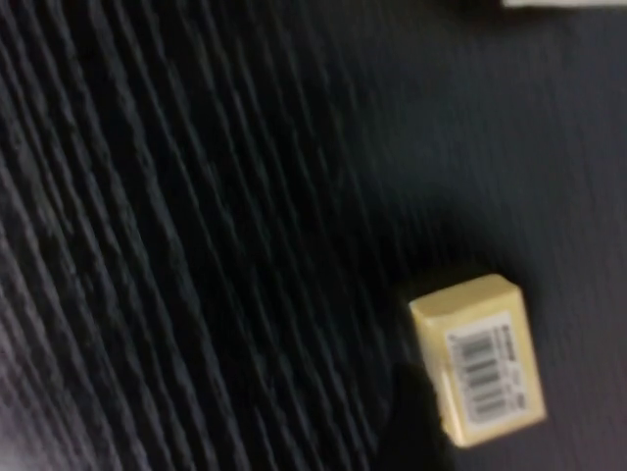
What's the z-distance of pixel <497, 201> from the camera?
About 15.2 centimeters.
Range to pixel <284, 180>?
Maybe 13.8 centimeters.
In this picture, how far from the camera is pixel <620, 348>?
About 17.0 centimeters.
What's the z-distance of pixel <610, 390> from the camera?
17.3 centimeters, roughly.
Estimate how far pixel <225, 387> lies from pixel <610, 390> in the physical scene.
Just about 11.1 centimeters.
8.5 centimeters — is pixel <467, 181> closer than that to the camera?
No
